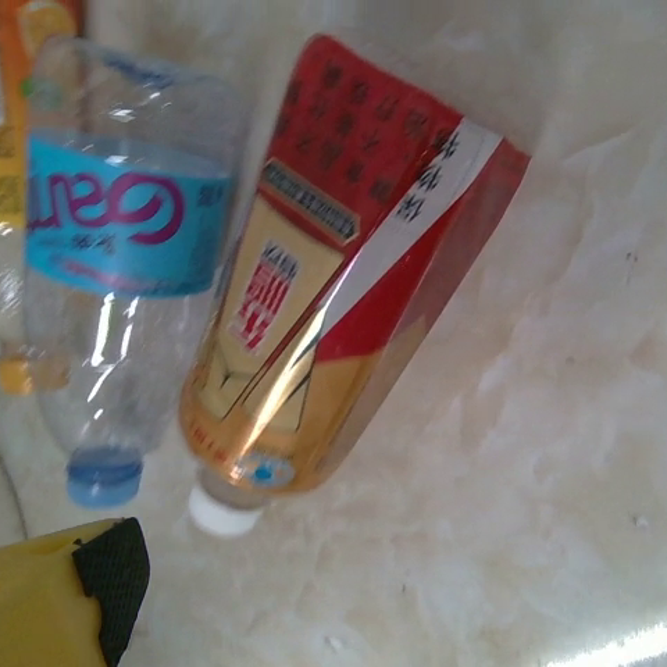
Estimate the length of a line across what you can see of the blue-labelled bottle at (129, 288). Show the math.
Actual span ≈ 19.2 cm
Edges: (119, 503), (140, 59)
Apparent span = √((140 − 119)² + (503 − 59)²) = 444 px
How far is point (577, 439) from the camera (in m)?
0.190
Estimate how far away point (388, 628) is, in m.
0.238
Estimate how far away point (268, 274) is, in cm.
15.7
